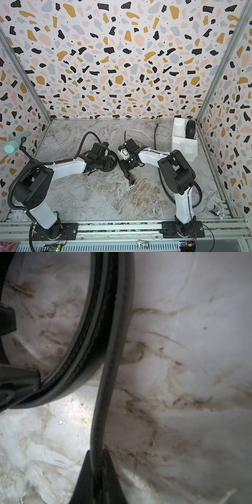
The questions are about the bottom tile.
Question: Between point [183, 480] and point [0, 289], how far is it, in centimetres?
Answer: 19.8 centimetres

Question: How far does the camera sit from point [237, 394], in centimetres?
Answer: 8.4 centimetres

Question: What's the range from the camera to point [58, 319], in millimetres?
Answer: 100 millimetres

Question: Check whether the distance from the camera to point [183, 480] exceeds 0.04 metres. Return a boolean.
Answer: true

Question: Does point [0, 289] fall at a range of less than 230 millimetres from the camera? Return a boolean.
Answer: true

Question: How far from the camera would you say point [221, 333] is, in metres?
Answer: 0.083 metres

